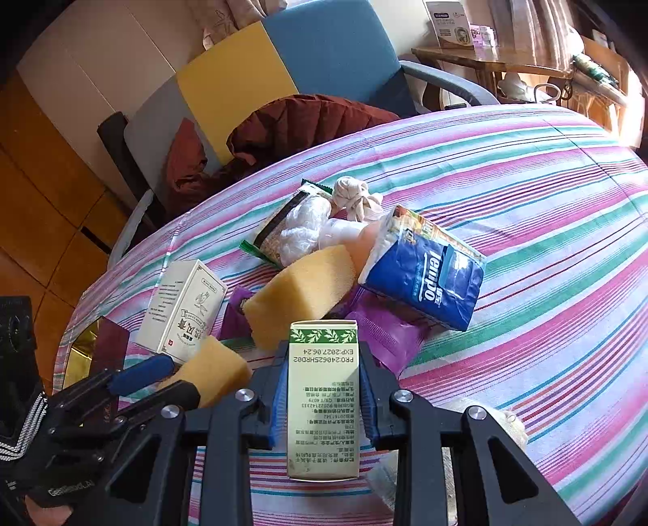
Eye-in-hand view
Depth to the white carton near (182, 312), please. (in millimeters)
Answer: About 199 mm from the camera.
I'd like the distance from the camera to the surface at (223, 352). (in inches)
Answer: 5.1 in.
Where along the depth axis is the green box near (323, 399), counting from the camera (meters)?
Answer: Roughly 0.094 m.
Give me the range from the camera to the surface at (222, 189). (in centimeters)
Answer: About 62.3 cm from the camera.
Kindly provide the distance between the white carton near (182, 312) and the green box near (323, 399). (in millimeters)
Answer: About 165 mm, straight-line.
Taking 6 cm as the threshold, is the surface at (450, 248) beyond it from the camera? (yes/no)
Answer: Yes
